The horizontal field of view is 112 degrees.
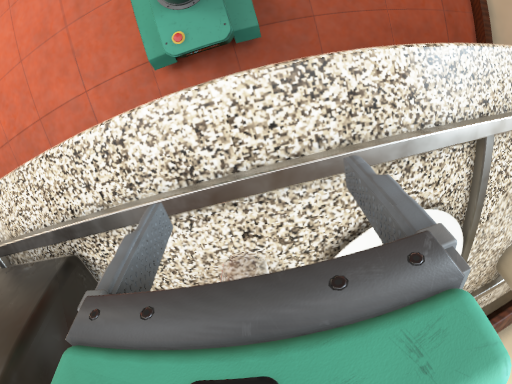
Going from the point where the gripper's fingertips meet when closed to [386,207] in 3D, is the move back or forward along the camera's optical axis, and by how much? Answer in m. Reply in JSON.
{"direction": "back", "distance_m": 0.058}

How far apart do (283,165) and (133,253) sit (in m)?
0.185

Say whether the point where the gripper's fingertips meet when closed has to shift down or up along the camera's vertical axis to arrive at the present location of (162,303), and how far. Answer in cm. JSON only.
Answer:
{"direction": "down", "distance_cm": 2.9}

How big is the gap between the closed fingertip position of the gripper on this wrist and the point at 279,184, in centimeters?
12.1

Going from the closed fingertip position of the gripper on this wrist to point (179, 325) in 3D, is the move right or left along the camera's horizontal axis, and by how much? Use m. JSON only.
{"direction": "left", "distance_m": 0.017}

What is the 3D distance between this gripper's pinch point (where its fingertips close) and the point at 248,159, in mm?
128

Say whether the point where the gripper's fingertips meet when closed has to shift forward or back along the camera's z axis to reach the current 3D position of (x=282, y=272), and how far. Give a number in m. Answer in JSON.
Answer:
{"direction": "back", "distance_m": 0.088}

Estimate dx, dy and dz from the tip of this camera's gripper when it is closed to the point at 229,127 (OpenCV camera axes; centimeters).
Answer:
(-2.5, -6.7, 10.5)

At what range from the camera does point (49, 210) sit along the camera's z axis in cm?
29.5

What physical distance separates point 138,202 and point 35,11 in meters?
1.507

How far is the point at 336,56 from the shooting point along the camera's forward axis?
0.226m

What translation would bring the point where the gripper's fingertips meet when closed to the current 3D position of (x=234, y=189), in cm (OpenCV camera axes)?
(-2.1, -0.4, 11.8)

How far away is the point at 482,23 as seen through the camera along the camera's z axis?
828 millimetres

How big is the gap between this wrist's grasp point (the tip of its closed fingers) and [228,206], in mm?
153

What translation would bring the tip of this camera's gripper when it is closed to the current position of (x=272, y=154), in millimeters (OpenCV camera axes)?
(19, -41, 121)

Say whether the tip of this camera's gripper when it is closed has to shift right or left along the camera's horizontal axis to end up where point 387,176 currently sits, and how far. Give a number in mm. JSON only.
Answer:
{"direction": "right", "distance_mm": 64}

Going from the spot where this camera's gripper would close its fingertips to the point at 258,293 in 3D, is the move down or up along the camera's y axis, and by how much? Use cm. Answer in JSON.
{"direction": "down", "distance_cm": 2.3}

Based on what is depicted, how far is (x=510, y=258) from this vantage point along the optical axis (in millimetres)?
367

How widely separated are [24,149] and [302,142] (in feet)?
5.678

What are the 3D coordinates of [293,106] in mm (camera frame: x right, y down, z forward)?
(38, -86, 250)
